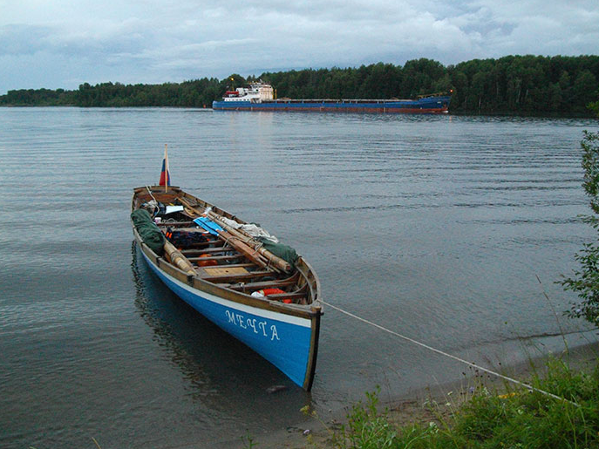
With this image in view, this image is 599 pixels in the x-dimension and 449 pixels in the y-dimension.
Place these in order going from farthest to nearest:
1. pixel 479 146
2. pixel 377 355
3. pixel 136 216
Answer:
pixel 479 146 > pixel 136 216 > pixel 377 355

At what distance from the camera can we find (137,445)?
270 inches

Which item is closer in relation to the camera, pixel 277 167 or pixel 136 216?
pixel 136 216

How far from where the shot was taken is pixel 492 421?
522 centimetres

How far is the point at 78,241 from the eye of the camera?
16404 millimetres

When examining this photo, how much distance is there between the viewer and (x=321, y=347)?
31.6 feet

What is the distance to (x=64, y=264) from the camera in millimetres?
14234

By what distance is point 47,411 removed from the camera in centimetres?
759

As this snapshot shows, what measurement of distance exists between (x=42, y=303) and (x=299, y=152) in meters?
32.6

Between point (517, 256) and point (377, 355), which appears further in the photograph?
point (517, 256)

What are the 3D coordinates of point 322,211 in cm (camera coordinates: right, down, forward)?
(91, -52, 2074)

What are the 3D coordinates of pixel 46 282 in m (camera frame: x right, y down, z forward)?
(-6.33, 1.46, 12.89)

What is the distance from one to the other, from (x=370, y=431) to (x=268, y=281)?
525cm

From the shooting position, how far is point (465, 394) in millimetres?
7274

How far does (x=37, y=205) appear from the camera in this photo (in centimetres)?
2153

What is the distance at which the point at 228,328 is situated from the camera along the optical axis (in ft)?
30.4

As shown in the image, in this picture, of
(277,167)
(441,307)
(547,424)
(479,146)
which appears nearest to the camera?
(547,424)

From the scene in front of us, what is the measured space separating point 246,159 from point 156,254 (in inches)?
1052

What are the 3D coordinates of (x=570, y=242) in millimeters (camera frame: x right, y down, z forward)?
(8675, 587, 16523)

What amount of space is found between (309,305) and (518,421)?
11.2ft

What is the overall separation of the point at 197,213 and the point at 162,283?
3.57 meters

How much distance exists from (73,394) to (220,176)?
74.5 feet
